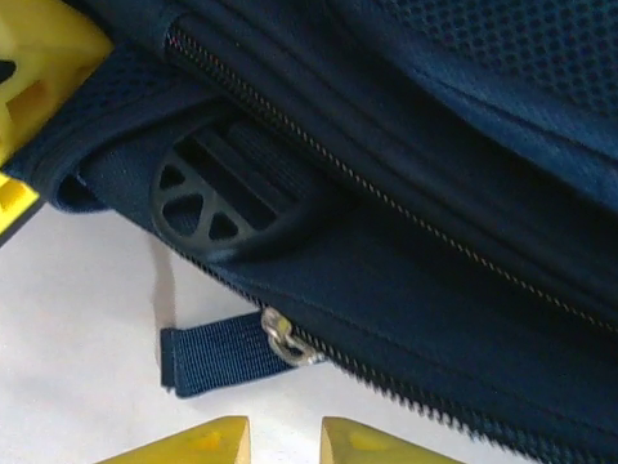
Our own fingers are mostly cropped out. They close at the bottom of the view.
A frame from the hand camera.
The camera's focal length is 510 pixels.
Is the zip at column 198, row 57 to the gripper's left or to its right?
left
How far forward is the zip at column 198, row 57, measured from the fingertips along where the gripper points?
0.037m
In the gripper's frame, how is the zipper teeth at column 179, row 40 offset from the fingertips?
left 0.021m, up 0.066m and forward 0.040m
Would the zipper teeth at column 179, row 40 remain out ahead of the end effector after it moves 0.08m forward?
no
